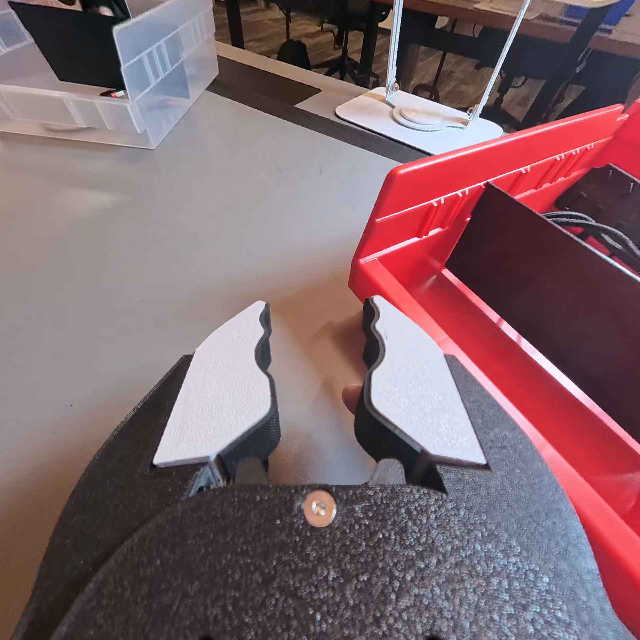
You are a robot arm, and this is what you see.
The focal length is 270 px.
(1) Which lies at a shorter distance from the camera: pixel 549,358 or pixel 417,89? Answer in JSON.
Solution: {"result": "pixel 549,358"}
(2) Okay, pixel 172,445 versus pixel 282,348: which one's closer to the camera? Answer in JSON.
Solution: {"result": "pixel 172,445"}
(3) Can you estimate how far pixel 618,116 is from pixel 282,348 in millimetres? Answer in JSON.
Solution: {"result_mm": 326}
(4) Tell me which of pixel 448,272 and pixel 203,488 sits nearer to the lens. Answer in JSON.
Solution: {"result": "pixel 203,488"}
(5) Pixel 618,116 is how far from the camera in millimetres? Answer in JSON.
Solution: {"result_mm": 217}
(6) In three-dimensional space, how far apart are pixel 172,445 and pixel 417,89 in millimetres? Answer in JSON.
Solution: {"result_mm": 2245}
(7) how far apart pixel 203,488 and pixel 549,358
Measure in millimetres. Answer in JSON.
Solution: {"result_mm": 234}
